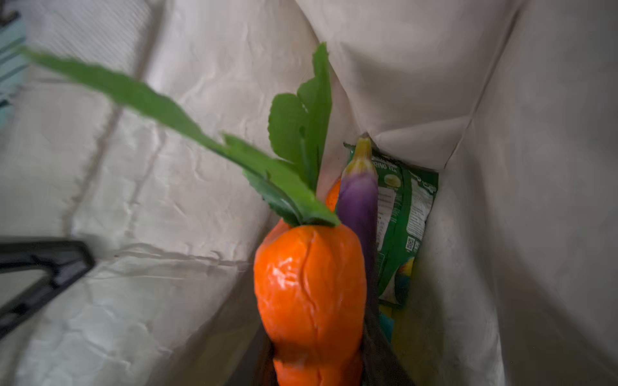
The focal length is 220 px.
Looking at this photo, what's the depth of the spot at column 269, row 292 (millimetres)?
66 millimetres
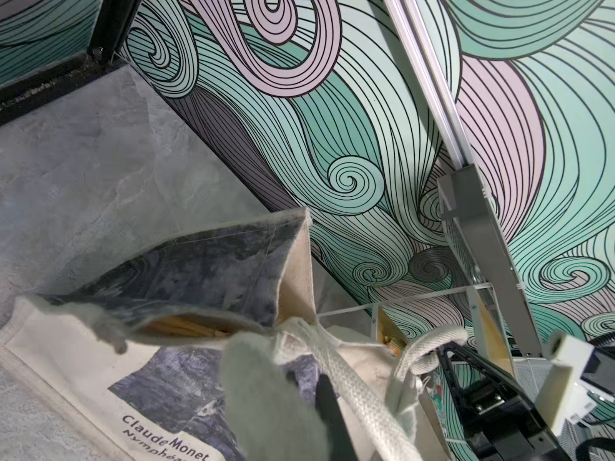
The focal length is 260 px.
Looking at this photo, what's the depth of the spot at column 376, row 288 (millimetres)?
782 millimetres
